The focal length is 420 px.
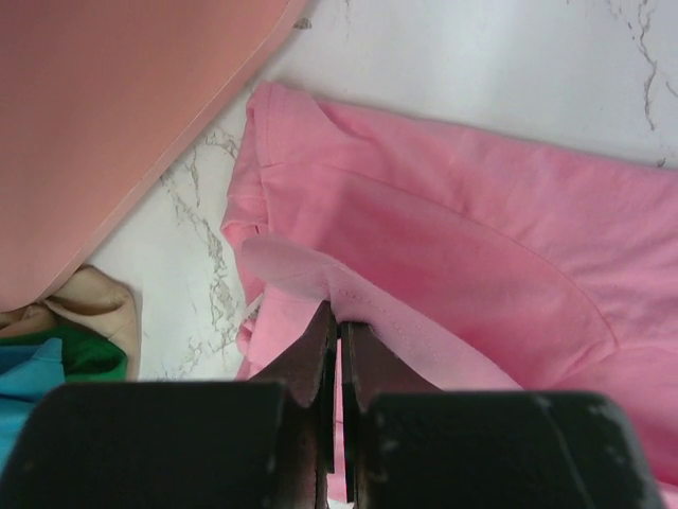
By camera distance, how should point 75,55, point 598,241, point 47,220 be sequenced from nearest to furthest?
point 598,241, point 75,55, point 47,220

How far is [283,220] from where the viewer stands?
0.243 m

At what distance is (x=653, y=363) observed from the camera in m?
0.219

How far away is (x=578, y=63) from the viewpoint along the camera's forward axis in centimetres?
19.7

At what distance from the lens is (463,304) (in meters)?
0.238

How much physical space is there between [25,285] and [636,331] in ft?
1.253

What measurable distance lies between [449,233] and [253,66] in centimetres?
13.9

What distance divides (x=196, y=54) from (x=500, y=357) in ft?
0.776

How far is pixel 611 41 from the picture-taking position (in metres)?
0.192

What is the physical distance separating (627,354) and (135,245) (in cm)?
31.1

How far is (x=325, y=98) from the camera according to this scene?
0.231 meters

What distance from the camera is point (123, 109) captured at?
0.768 feet

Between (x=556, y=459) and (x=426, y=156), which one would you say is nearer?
(x=556, y=459)

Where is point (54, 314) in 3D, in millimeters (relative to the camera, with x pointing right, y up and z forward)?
(-215, -43, 304)

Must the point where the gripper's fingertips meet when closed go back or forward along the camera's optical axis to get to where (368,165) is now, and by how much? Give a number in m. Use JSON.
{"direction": "forward", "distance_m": 0.083}

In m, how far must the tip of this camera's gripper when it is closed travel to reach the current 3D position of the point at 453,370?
0.048

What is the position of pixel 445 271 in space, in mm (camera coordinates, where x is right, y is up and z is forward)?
(57, -9, 237)

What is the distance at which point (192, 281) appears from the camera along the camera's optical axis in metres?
0.282

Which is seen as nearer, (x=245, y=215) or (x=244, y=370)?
(x=245, y=215)

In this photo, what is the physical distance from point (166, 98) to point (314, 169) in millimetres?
89

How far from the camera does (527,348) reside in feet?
0.770

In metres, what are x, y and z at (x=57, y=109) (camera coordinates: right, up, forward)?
(-0.172, 0.087, 0.245)

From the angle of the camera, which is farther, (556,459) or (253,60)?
(253,60)

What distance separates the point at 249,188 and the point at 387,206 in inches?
3.12

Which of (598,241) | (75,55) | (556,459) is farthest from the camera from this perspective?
(75,55)

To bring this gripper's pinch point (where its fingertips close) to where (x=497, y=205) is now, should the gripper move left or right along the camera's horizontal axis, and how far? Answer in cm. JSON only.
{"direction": "right", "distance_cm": 8.3}

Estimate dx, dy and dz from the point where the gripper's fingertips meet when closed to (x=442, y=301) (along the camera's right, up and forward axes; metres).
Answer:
(0.058, -0.008, 0.092)
